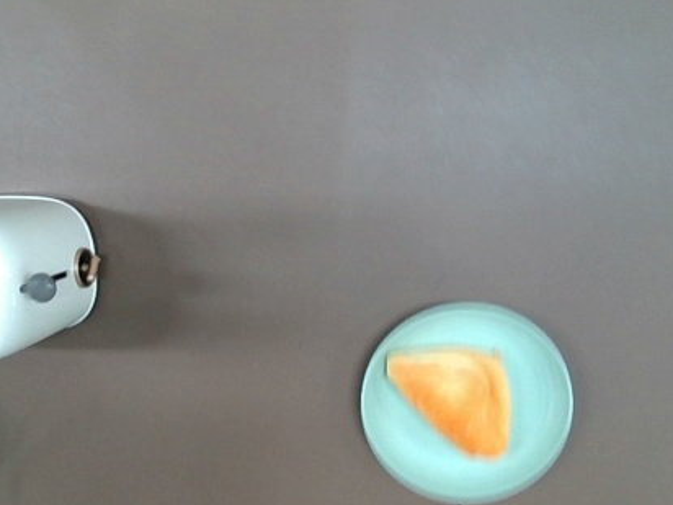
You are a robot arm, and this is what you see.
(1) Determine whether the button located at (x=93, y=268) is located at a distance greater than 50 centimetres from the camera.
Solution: yes
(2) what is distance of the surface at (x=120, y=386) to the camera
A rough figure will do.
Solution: 66 centimetres
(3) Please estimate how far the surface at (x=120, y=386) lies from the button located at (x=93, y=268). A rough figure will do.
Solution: 14 centimetres
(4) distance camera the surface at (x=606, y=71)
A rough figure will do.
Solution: 58 centimetres
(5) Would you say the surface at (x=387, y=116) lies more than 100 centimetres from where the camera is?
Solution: no
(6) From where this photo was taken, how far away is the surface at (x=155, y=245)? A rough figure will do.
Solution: 63 centimetres
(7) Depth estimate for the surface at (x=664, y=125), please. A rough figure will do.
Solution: 58 centimetres
